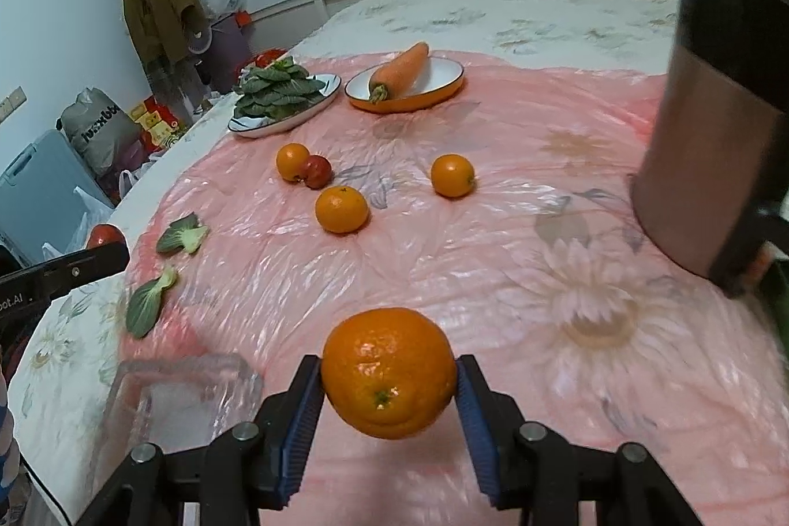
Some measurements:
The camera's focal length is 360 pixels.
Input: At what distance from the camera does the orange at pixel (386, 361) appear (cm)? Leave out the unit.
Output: 9.7
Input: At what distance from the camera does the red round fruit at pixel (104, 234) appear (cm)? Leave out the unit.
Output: 16.4
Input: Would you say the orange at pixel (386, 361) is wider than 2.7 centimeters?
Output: Yes.
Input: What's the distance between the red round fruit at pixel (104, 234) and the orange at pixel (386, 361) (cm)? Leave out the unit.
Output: 19.0
